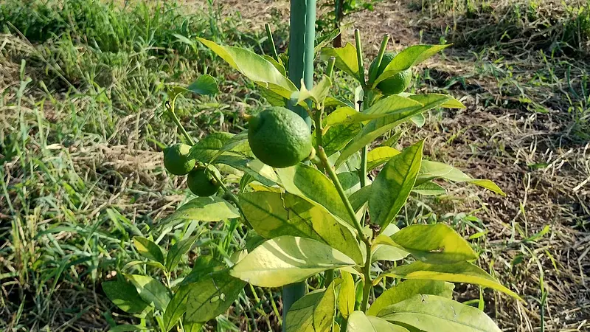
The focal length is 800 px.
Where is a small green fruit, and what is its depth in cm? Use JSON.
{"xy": [279, 137], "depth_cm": 54.8}
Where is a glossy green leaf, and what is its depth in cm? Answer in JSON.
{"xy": [448, 274], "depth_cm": 62.1}
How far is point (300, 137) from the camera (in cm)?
55.8
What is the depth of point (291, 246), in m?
0.612
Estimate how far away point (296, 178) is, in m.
0.628
